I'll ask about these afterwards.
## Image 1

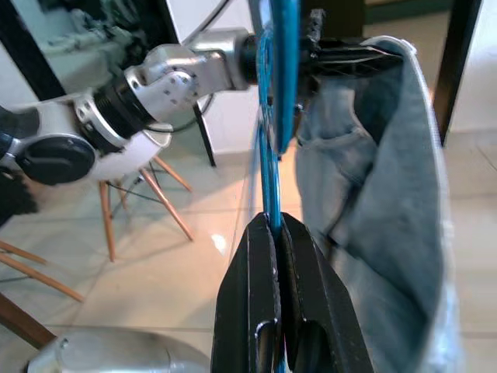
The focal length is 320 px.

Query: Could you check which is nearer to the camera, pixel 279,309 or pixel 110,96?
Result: Pixel 279,309
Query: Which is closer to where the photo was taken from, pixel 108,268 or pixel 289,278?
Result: Pixel 289,278
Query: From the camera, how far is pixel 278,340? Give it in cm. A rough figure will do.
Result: 6 cm
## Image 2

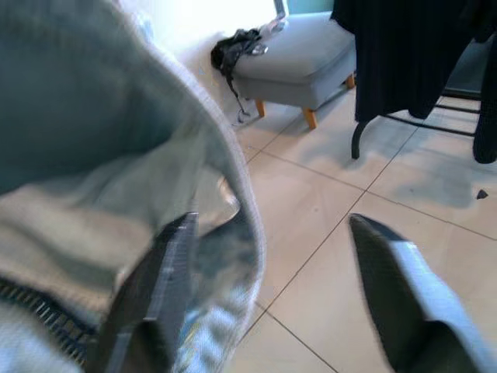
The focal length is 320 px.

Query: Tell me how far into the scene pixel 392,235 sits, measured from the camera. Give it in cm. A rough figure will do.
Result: 9 cm
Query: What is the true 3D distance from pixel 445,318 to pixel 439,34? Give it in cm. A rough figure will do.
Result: 100 cm
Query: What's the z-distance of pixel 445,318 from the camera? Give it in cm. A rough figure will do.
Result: 7 cm
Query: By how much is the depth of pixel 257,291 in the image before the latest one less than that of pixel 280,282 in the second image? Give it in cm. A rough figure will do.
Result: 87 cm
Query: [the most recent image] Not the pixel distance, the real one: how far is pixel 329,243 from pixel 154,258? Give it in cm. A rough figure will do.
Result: 95 cm
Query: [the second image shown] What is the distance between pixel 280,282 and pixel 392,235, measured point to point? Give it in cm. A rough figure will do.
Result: 90 cm
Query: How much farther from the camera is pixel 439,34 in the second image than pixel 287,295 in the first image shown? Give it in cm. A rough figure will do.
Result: 77 cm
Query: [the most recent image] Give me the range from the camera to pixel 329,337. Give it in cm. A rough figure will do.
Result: 81 cm
